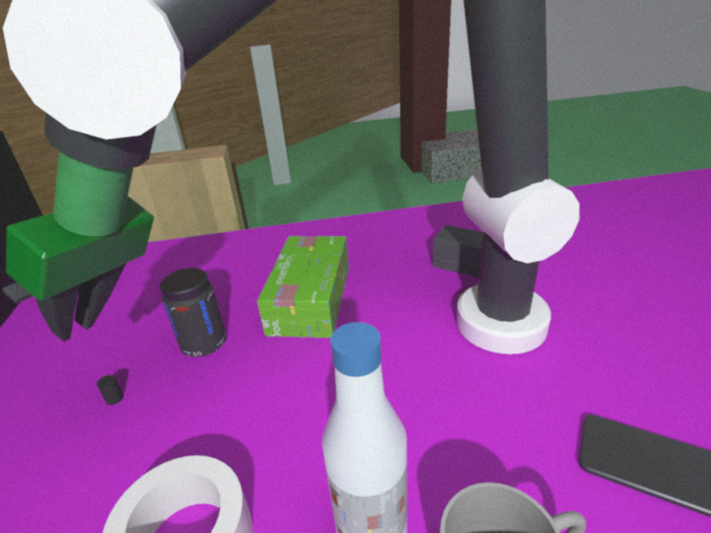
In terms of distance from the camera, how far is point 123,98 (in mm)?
272

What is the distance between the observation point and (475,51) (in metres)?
0.41

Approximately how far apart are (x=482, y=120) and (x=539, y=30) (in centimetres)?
8.9

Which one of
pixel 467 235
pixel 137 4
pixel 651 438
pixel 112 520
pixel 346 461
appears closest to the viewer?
pixel 137 4

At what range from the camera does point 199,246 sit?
86.5cm

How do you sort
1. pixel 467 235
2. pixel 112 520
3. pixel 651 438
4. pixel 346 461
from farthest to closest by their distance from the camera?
pixel 467 235 → pixel 651 438 → pixel 112 520 → pixel 346 461

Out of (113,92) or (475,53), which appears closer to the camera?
(113,92)

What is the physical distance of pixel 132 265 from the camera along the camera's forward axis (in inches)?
32.35

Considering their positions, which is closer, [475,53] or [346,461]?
[346,461]

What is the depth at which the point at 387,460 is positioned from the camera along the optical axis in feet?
0.97

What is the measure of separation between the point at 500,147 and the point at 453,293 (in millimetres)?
284

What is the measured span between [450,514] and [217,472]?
0.675 ft

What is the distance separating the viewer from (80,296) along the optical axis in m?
0.45

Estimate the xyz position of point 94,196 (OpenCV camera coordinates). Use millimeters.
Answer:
(-197, -53, 340)

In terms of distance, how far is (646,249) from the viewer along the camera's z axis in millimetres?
756

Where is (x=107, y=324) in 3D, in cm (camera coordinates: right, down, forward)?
(-37.1, 8.7, 67.7)

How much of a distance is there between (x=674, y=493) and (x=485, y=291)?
0.875ft

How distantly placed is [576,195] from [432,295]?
0.47m

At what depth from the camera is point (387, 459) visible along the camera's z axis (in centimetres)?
29.8

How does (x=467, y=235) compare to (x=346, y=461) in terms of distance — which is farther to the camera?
(x=467, y=235)

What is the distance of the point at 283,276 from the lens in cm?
64.1

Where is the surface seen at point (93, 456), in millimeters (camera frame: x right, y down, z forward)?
(-281, 203, 484)

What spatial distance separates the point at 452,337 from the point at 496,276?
0.11 m
